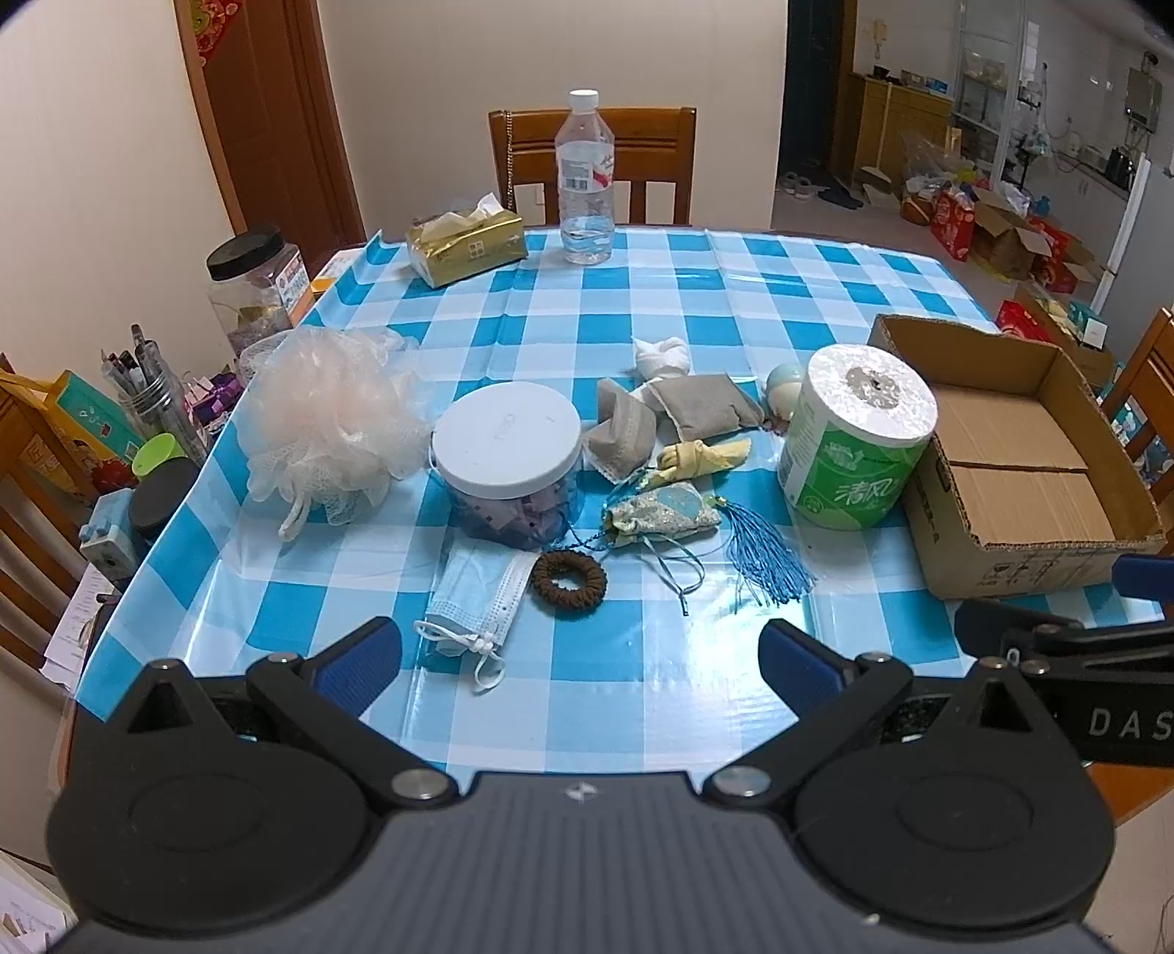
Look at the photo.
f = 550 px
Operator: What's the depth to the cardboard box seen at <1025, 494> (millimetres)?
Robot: Depth: 353 mm.
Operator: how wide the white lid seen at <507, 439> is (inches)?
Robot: Around 3.7 in across.
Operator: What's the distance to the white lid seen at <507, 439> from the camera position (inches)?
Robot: Around 13.2 in.
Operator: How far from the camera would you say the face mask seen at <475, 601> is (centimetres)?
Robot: Roughly 30.0 cm.
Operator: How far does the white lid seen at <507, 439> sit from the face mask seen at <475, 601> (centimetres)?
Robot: 10.2 cm
